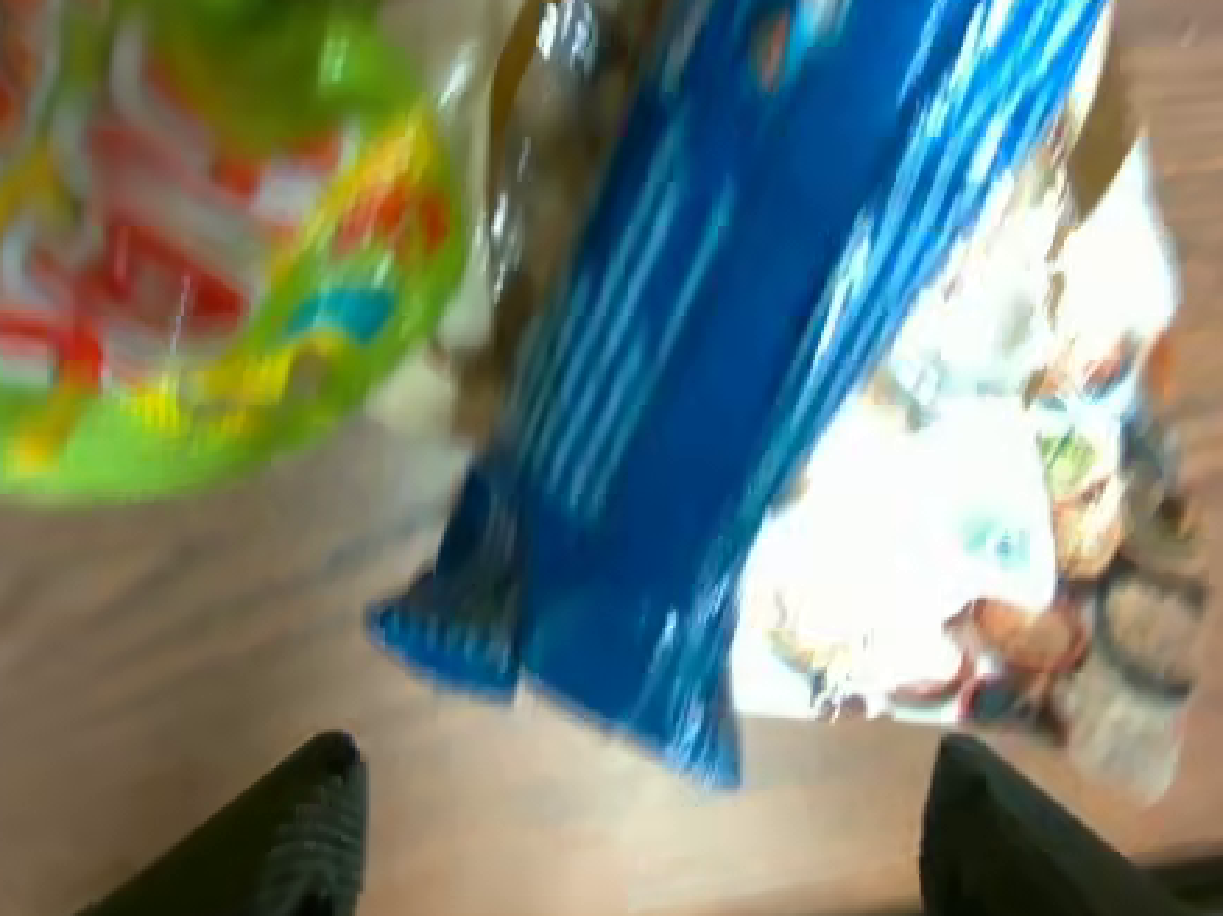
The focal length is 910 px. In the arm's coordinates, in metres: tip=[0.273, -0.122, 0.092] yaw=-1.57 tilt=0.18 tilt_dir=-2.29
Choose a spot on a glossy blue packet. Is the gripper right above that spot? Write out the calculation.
Glossy blue packet: at (855, 87)
Spot straight below the gripper: (602, 634)
Offset right in the image: about 0.026 m
Offset up in the image: about 0.063 m
Image right, in the arm's axes = (cos(yaw), sin(yaw)) = (cos(-1.57), sin(-1.57)) = (0.001, -1.000)
Image up, in the arm's axes = (-sin(yaw), cos(yaw)) = (1.000, 0.001)
Move = offset right * image right + offset up * image up = 0.026 * (0.001, -1.000) + 0.063 * (1.000, 0.001) = (0.063, -0.026) m
Goal = tip + move = (0.273, -0.122) + (0.063, -0.026) = (0.336, -0.148) m
Distance to move = sqrt(0.063^2 + (-0.026)^2) = 0.068 m
Lined up (within 0.02 m)? 0.068 >= 0.02, so no
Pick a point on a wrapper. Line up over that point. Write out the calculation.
Wrapper: at (104, 163)
Spot straight below the gripper: (602, 634)
Offset right in the image: about -0.050 m
Offset up in the image: about 0.055 m
Image right, in the arm's axes = (cos(yaw), sin(yaw)) = (cos(-1.57), sin(-1.57)) = (0.001, -1.000)
Image up, in the arm's axes = (-sin(yaw), cos(yaw)) = (1.000, 0.001)
Move = offset right * image right + offset up * image up = -0.050 * (0.001, -1.000) + 0.055 * (1.000, 0.001) = (0.055, 0.050) m
Goal = tip + move = (0.273, -0.122) + (0.055, 0.050) = (0.328, -0.072) m
Distance to move = sqrt(0.055^2 + 0.050^2) = 0.074 m
Lined up already (within 0.02 m)? 0.074 >= 0.02, so no
